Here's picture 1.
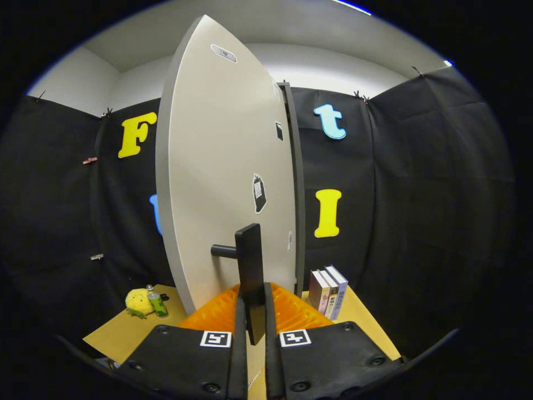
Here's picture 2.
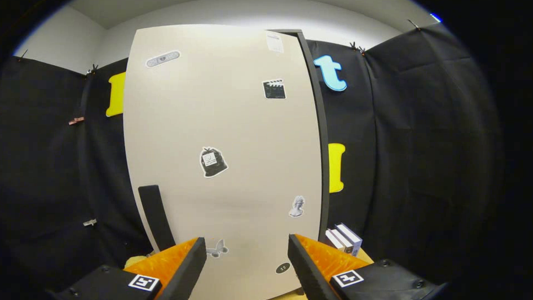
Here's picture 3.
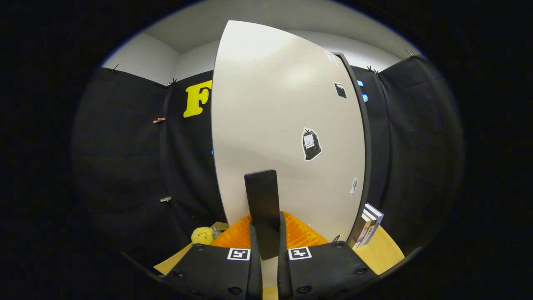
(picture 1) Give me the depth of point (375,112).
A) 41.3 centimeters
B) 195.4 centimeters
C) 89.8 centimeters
C
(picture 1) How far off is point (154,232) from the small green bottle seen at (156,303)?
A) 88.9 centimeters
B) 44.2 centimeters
B
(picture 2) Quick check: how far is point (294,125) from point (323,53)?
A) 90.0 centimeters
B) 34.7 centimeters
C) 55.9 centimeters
A
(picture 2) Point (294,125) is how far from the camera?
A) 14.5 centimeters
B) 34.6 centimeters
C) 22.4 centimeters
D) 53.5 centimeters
B
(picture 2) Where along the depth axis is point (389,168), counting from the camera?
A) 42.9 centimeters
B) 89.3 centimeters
B
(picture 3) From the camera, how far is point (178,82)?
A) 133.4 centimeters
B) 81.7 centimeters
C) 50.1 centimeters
B
